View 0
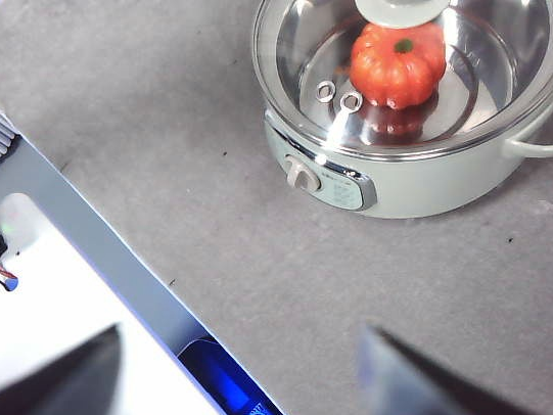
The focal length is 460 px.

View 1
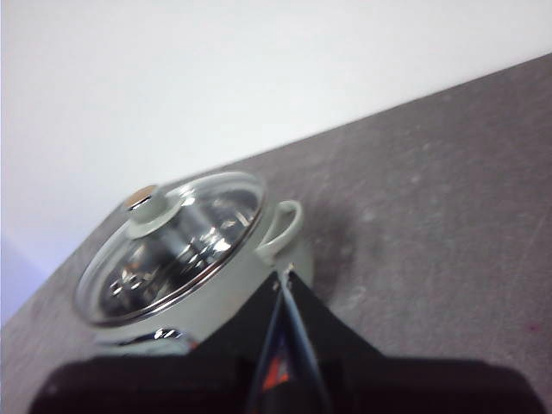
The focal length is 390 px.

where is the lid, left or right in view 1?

Left

